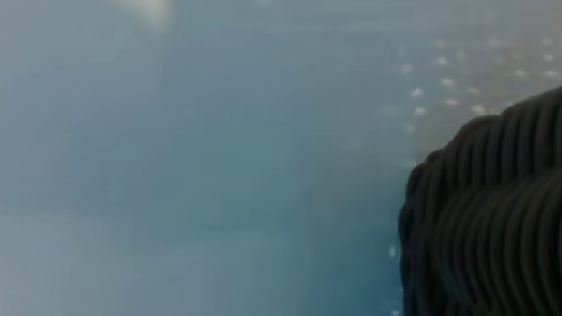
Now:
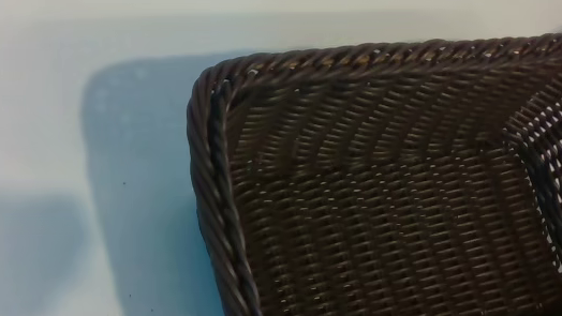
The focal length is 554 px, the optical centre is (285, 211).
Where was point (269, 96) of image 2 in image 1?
moved
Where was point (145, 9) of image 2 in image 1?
out of view
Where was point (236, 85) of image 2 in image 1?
moved
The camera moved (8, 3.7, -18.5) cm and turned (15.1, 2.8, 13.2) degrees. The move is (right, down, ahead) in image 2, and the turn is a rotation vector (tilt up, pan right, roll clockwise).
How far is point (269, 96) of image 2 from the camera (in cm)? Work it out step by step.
Same point in image 1: it moved, so can't triangulate
Depth by eye ≈ 10.7 cm
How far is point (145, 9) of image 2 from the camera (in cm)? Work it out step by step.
Same point in image 1: out of view, so can't triangulate
Depth by eye ≈ 12.8 cm
